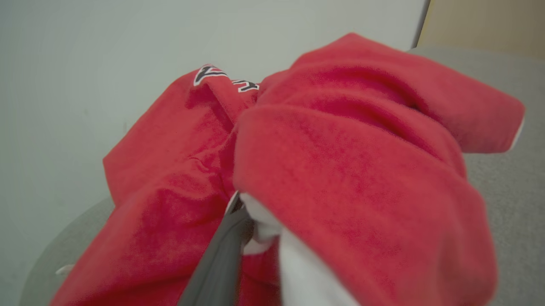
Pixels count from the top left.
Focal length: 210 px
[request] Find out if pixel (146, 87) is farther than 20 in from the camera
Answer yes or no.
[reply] No
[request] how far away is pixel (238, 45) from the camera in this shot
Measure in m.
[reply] 0.345 m
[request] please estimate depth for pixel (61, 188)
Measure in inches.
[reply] 10.9 in
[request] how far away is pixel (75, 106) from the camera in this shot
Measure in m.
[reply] 0.245 m
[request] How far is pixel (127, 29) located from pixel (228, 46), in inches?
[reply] 5.6 in
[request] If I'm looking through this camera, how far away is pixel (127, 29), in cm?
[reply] 24.3 cm
